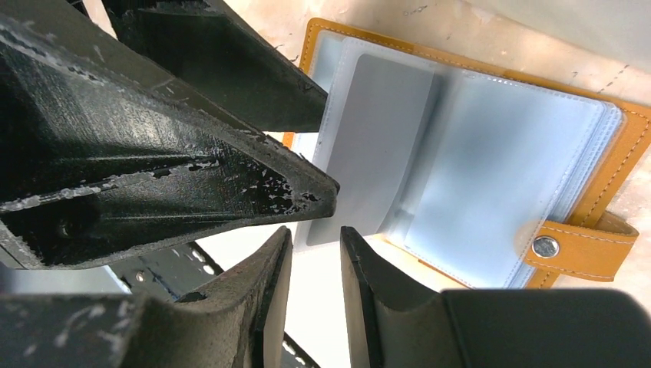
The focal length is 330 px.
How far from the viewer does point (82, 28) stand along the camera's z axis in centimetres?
6.4

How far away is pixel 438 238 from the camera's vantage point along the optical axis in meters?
0.165

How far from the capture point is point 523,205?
0.142 m

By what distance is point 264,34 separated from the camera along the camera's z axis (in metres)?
0.207

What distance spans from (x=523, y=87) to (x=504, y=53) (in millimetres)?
19

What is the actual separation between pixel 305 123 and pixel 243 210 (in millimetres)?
54

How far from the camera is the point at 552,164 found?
0.440 ft

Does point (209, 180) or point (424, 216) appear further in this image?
point (424, 216)

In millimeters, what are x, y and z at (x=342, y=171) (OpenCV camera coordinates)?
(7, -6, 136)

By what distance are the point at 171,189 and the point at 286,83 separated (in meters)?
0.059

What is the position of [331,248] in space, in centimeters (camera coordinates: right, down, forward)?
(0.3, 4.0, 21.6)

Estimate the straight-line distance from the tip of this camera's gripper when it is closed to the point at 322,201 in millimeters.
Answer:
56

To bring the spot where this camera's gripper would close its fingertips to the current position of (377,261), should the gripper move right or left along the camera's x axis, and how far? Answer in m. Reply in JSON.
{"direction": "right", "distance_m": 0.019}

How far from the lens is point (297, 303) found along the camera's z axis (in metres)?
0.242

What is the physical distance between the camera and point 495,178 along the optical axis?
0.146 metres

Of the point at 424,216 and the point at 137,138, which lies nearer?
the point at 137,138

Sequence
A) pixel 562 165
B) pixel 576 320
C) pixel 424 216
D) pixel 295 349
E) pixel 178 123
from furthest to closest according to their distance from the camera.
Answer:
pixel 295 349 → pixel 424 216 → pixel 562 165 → pixel 178 123 → pixel 576 320

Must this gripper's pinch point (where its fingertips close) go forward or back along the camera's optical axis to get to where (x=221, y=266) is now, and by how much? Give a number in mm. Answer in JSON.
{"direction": "forward", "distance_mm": 129}

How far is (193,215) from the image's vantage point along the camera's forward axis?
0.096m

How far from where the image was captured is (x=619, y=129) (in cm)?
12.7

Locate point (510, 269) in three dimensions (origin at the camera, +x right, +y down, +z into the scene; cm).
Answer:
(8.3, 3.8, 14.9)

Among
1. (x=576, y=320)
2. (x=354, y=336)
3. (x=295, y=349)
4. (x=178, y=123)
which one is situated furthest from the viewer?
(x=295, y=349)

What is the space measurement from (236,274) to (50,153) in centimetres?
5.6

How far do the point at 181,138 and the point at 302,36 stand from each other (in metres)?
0.139

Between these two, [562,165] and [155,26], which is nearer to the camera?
[155,26]

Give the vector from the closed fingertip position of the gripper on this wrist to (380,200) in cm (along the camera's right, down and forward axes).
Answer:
(3.0, -1.4, 1.2)

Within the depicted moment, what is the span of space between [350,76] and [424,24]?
0.069 metres
